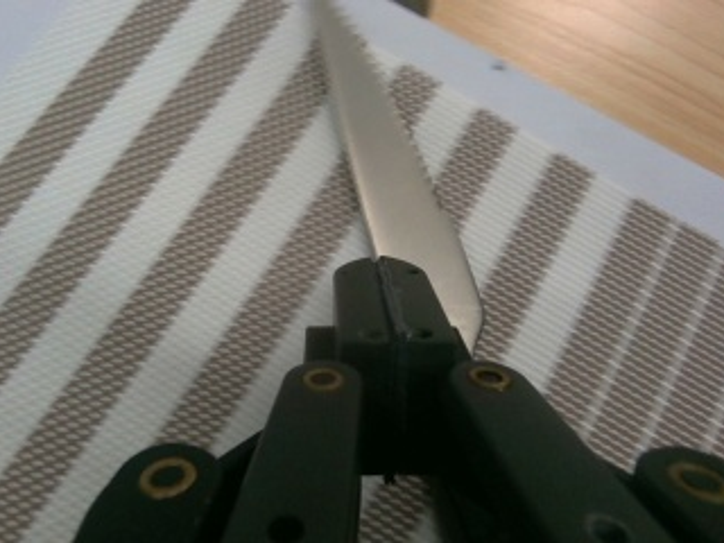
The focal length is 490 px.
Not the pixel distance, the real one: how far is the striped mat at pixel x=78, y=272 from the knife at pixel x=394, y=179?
0.073 metres.

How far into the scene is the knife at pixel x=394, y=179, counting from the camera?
0.099 metres.

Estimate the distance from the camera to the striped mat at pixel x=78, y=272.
0.106 metres.

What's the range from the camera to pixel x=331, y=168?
0.109 metres.

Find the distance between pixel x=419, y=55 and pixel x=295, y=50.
0.033 metres.

